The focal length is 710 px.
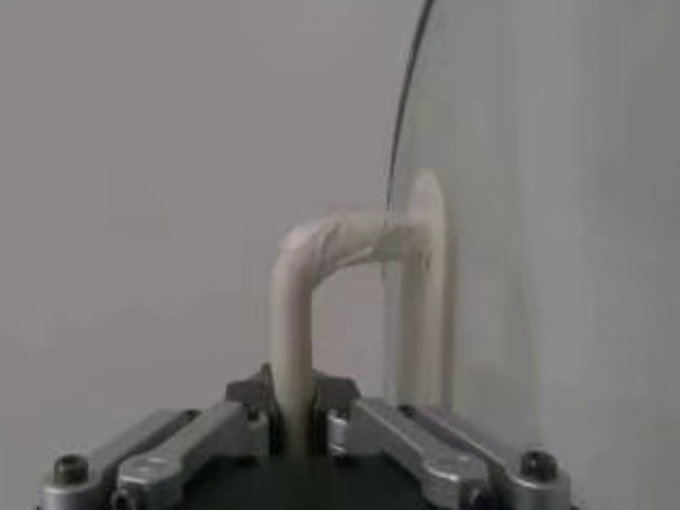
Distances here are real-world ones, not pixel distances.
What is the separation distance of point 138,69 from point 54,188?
96 millimetres

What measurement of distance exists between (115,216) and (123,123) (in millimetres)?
62

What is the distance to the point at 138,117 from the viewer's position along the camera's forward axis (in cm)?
45.2

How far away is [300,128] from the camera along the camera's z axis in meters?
0.469

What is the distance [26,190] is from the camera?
1.470 feet

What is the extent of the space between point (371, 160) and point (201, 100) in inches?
4.74

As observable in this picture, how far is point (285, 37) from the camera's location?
18.02 inches

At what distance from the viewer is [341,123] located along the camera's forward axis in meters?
0.473

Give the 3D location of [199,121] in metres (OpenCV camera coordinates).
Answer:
(-0.094, -0.088, 0.458)

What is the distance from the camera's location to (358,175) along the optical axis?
481mm

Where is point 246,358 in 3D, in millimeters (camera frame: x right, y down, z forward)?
(-66, 71, 488)

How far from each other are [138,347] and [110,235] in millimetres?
79

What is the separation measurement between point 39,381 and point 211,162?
0.192m

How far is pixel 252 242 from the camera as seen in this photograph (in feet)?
1.563

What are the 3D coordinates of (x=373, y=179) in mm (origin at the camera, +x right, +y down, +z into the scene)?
(21, -51, 483)

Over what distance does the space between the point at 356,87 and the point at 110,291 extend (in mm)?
214

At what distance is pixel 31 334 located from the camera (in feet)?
1.518

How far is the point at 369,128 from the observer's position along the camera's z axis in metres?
0.476
